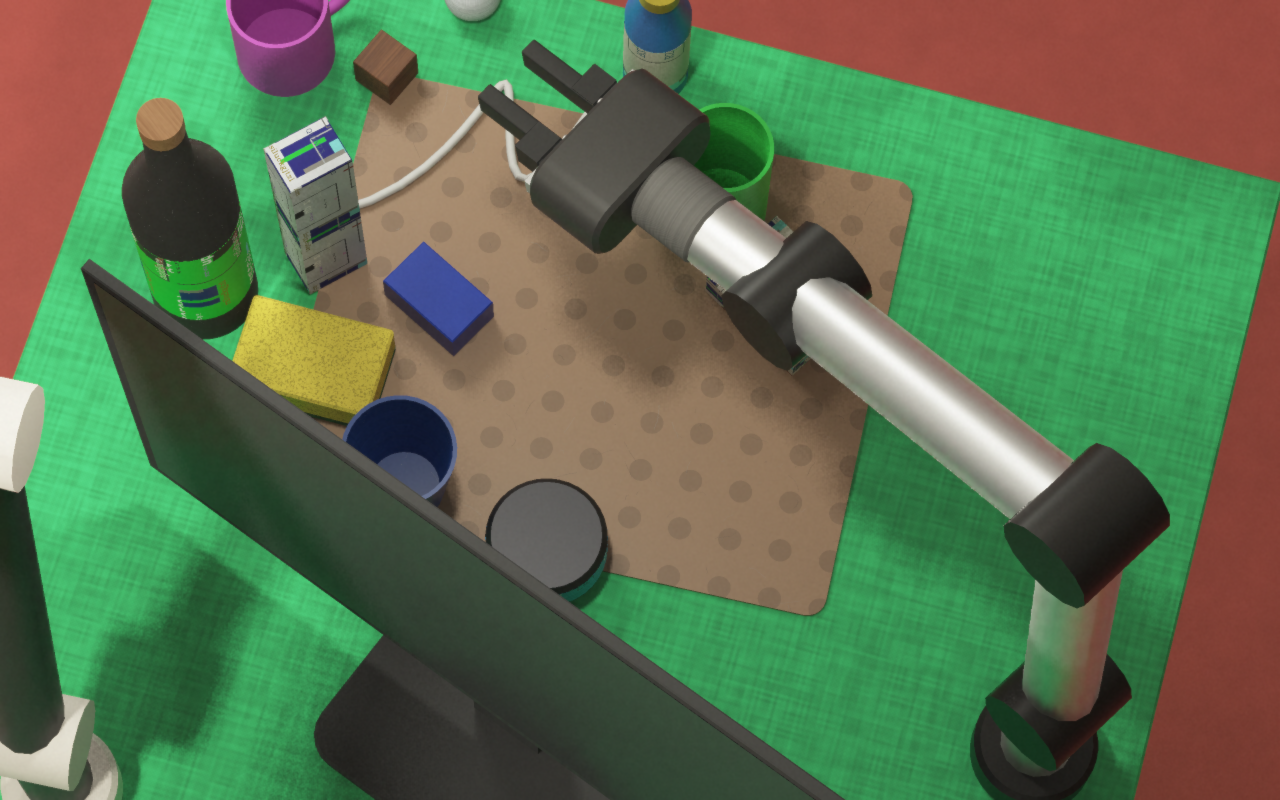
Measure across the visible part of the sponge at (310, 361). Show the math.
Real size ≈ 10.8 cm
Edge pixels: (238, 342), (385, 382)
Size in pixels = sqrt((385 - 238)^2 + (382 - 342)^2) = 152 px
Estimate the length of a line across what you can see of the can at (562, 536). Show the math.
Real size ≈ 8.5 cm
Edge pixels: (504, 495), (603, 565)
Size in pixels = sqrt((603 - 504)^2 + (565 - 495)^2) = 121 px
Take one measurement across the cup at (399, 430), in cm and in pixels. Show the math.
Real size ≈ 7.7 cm
Edge pixels: (365, 406), (452, 468)
Size in pixels = sqrt((452 - 365)^2 + (468 - 406)^2) = 107 px
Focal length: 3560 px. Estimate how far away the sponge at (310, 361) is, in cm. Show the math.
Depth = focal length * real size / size in pixels = 3560 * 10.8 / 152 = 252.9 cm
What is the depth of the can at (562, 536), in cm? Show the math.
Depth = focal length * real size / size in pixels = 3560 * 8.5 / 121 = 250.1 cm
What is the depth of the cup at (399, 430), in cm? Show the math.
Depth = focal length * real size / size in pixels = 3560 * 7.7 / 107 = 256.2 cm
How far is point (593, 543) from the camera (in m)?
2.46
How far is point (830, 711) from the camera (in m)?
2.46
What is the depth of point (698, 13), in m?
3.54
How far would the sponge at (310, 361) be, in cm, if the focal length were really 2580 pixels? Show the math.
Depth = focal length * real size / size in pixels = 2580 * 10.8 / 152 = 183.3 cm
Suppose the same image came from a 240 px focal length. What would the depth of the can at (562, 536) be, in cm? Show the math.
Depth = focal length * real size / size in pixels = 240 * 8.5 / 121 = 16.9 cm
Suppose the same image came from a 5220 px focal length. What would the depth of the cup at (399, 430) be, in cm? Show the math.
Depth = focal length * real size / size in pixels = 5220 * 7.7 / 107 = 375.6 cm
